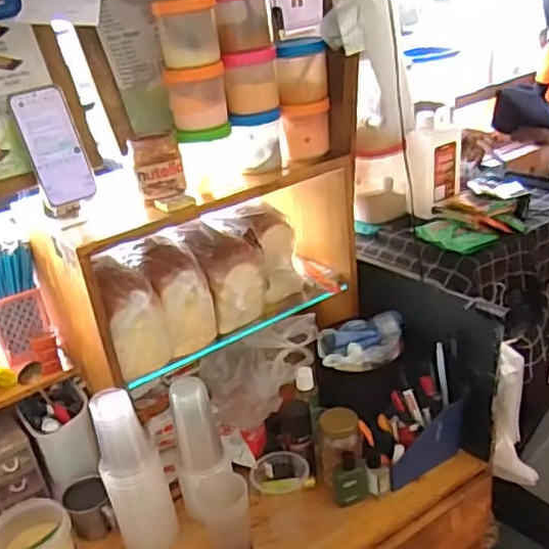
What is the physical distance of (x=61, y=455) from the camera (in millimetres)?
1101

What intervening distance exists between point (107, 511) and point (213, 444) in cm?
20.4

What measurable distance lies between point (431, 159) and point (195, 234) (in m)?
0.512

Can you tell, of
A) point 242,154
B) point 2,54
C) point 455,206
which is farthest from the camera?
point 455,206

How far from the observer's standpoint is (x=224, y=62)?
1.000m

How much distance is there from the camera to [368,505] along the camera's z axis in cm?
104.4

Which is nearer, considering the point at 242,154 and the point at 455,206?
the point at 242,154

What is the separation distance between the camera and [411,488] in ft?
3.543

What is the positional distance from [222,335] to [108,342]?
23.7 cm

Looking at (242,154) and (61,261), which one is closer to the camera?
(61,261)

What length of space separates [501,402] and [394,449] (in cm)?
19.8

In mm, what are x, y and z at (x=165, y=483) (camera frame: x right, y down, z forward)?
(-178, 340, 1011)

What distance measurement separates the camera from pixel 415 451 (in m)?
1.069

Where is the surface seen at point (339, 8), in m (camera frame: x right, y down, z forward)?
(0.098, -0.401, 1.015)

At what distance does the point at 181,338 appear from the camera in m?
1.033

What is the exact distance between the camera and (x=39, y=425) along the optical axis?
110.4 centimetres

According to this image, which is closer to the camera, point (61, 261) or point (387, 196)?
point (61, 261)

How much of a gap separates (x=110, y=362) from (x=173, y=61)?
0.460 m

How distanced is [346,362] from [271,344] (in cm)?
14.5

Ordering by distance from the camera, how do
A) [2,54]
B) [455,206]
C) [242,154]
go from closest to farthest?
[2,54]
[242,154]
[455,206]

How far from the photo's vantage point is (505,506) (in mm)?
1443

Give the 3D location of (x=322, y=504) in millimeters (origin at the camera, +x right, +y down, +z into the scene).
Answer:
(81, 389, 1052)

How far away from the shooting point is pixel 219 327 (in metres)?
1.106
